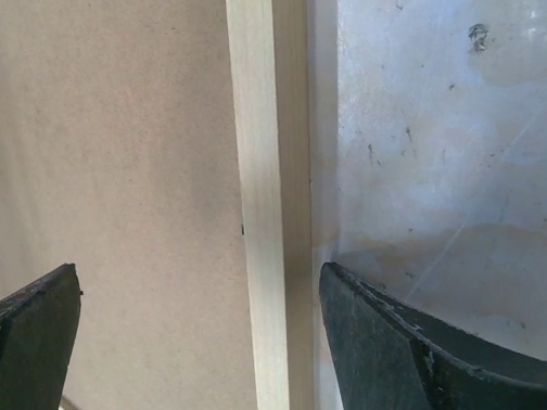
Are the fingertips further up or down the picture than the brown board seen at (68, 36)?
down
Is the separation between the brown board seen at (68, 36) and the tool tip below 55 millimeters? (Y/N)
N
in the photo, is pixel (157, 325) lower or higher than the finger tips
lower
